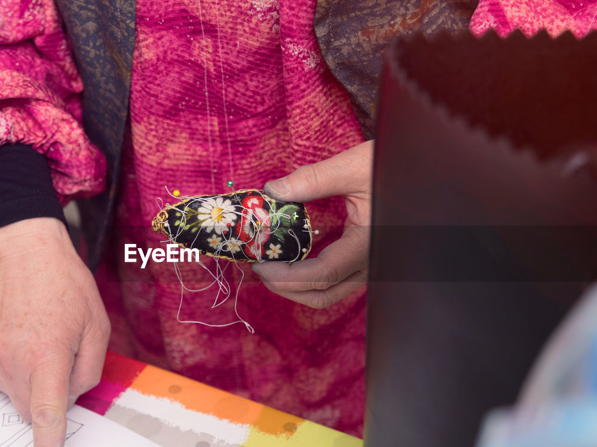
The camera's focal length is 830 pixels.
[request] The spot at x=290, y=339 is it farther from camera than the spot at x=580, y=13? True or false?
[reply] True.
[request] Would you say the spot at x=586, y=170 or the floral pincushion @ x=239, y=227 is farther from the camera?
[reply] The floral pincushion @ x=239, y=227 is the more distant one.
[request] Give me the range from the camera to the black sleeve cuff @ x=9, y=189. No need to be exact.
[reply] The black sleeve cuff @ x=9, y=189 sits about 60 centimetres away.
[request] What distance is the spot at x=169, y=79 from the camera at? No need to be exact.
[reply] It's roughly 62 centimetres from the lens.
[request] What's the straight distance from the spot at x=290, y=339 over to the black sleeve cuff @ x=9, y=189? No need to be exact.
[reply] Around 27 centimetres, point to point.
